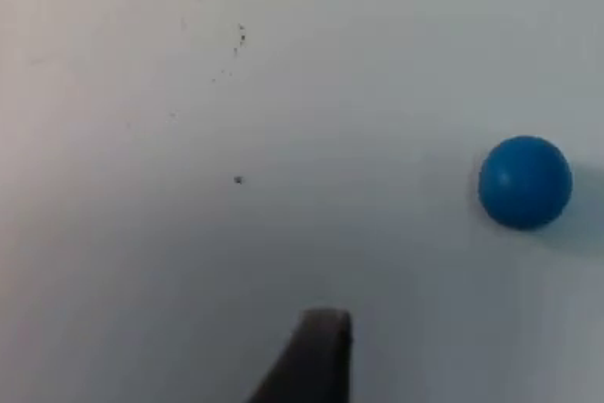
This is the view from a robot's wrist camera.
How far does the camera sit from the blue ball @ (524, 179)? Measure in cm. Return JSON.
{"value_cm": 42.2}
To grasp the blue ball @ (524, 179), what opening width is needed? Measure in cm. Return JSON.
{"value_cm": 4.2}
